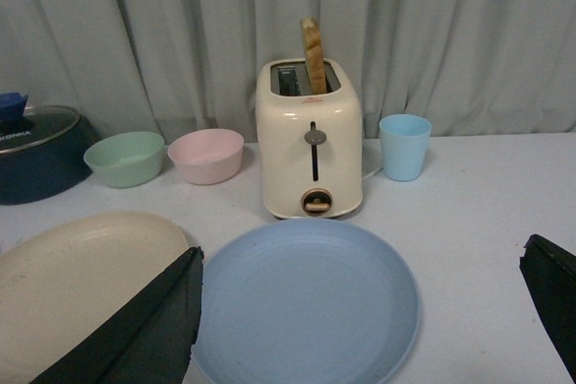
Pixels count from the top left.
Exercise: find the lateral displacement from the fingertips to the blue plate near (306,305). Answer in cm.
left by 1.7
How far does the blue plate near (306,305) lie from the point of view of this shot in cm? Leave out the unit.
39.2
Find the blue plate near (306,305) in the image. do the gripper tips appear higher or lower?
higher
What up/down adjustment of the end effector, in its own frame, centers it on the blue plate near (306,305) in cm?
down by 25.2
